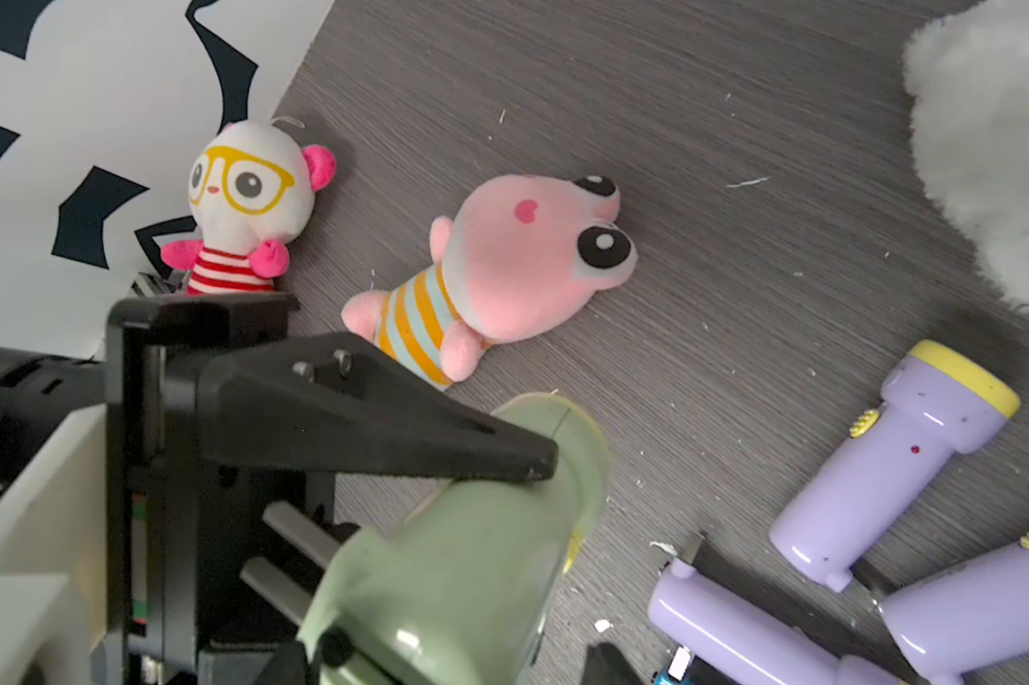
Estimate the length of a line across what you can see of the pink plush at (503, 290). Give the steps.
True size ≈ 8.2 cm
Edges: (455, 217), (533, 335)
Size in the image = √((533 - 455)² + (335 - 217)²) = 141 px
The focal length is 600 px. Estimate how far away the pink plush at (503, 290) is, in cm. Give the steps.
Depth = focal length · true size / size in the image = 600 · 8.2 / 141 = 34.9 cm
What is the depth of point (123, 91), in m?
0.573
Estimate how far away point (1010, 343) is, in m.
0.294
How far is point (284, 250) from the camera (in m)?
0.529
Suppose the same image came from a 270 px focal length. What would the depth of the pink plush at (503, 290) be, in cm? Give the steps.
Depth = focal length · true size / size in the image = 270 · 8.2 / 141 = 15.7 cm
